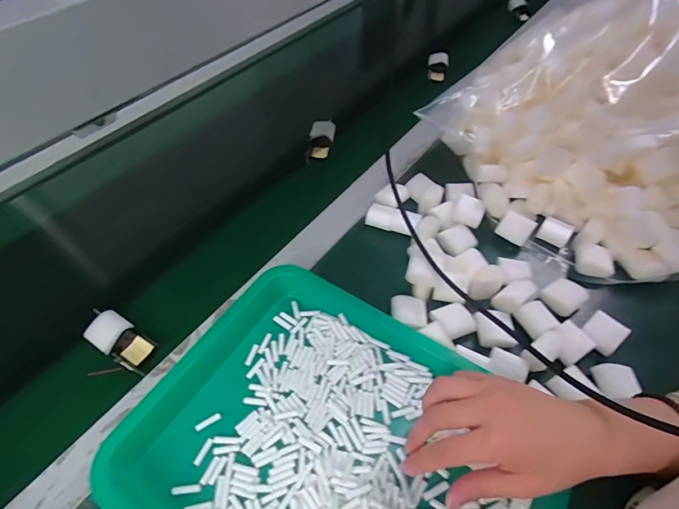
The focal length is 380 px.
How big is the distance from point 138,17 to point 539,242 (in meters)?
0.63

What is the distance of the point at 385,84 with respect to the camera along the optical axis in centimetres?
100.4

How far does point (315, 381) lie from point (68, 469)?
0.23 m

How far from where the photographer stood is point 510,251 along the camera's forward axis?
1.522 feet

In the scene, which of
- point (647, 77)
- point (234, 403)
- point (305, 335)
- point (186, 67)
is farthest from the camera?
point (186, 67)

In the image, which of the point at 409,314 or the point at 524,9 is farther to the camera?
the point at 524,9

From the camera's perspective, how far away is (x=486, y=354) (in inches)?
14.58

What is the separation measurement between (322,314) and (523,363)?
0.20 m

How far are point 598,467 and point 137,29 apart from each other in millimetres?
726

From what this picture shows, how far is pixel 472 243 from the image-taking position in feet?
1.50

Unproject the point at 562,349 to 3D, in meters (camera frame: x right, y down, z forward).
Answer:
(0.220, 0.094, 0.373)

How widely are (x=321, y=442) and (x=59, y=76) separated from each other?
0.66m

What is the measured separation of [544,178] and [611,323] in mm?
189

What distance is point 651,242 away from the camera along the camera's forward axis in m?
0.43

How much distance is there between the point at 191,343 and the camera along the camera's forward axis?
40.5 cm

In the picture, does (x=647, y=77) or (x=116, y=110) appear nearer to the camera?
(x=647, y=77)

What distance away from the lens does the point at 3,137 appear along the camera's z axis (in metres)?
0.61

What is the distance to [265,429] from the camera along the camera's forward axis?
341mm

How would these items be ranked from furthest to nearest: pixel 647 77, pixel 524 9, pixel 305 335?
pixel 524 9
pixel 647 77
pixel 305 335

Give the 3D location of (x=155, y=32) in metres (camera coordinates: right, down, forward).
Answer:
(-0.268, -0.324, 0.552)

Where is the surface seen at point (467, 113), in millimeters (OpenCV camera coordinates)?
(164, -180, 482)

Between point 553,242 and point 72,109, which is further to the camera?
point 72,109

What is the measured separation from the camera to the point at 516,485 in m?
0.26
